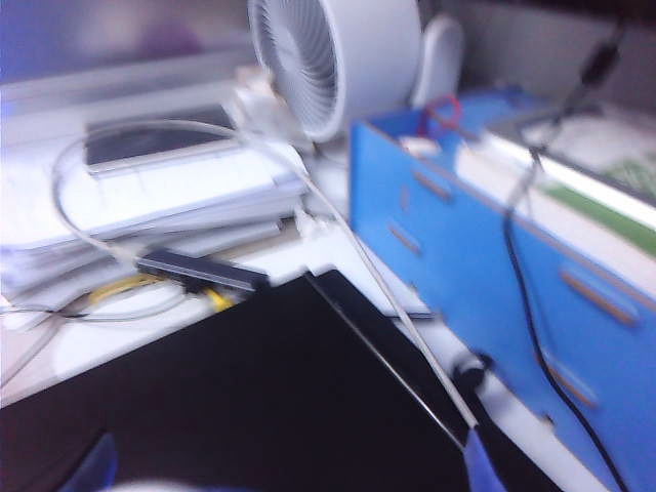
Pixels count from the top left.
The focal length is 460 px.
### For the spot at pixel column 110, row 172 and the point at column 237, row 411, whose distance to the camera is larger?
The spot at pixel column 110, row 172

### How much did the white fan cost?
The photo can't tell me that.

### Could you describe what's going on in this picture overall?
It's a blurry view of a cluttered work surface, with a large flat black area in front and loose cables lying around. A round white fan stands at the back, near stacked papers and a blue organizer holding various items. Blue tips, probably the gripper's fingers, show at the bottom edge.

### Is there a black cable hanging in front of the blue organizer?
Yes, there is.

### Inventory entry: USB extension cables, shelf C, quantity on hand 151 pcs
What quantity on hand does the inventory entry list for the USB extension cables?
151 pcs

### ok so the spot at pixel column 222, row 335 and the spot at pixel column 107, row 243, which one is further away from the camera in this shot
The spot at pixel column 107, row 243

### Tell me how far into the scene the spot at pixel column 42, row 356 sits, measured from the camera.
345 mm

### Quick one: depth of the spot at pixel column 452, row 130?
385 mm

